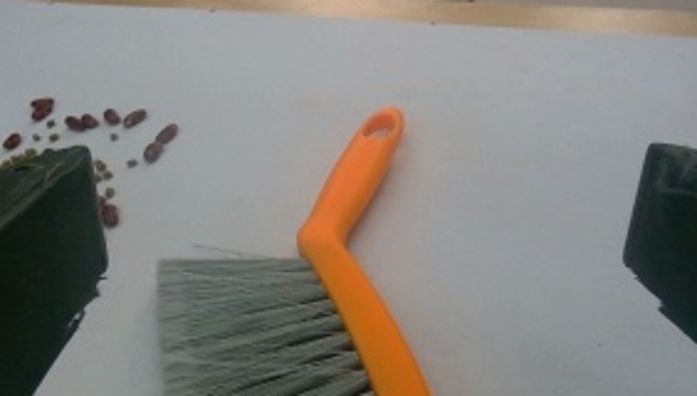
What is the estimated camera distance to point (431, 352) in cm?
19.4

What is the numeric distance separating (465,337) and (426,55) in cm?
23.2

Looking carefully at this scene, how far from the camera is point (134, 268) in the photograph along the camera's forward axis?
23.5cm

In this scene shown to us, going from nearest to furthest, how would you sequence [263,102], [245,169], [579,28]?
[245,169]
[263,102]
[579,28]

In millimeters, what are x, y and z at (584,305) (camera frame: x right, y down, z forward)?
(88, 40, 206)

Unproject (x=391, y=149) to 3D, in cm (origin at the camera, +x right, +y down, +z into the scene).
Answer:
(2.2, -2.5, 27.4)

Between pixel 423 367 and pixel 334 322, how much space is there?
0.114 feet

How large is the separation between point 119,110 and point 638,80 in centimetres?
32.8

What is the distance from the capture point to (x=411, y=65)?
0.37 metres

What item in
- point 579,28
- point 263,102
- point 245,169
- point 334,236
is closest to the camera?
point 334,236

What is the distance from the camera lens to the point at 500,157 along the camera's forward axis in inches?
10.97

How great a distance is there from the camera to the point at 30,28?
483 millimetres

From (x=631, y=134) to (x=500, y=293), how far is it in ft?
0.44

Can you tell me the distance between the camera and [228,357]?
0.19 metres

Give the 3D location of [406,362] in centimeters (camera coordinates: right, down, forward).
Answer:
(1.9, 5.4, 18.2)

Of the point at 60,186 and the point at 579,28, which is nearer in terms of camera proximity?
the point at 60,186

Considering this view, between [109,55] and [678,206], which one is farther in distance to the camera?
[109,55]

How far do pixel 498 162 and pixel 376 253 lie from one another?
0.09 meters

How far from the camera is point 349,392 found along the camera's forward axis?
0.18 metres

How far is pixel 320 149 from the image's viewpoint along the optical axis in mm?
295

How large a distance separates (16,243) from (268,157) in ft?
0.75

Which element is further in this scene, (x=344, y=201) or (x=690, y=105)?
(x=690, y=105)

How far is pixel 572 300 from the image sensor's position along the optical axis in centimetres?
20.8
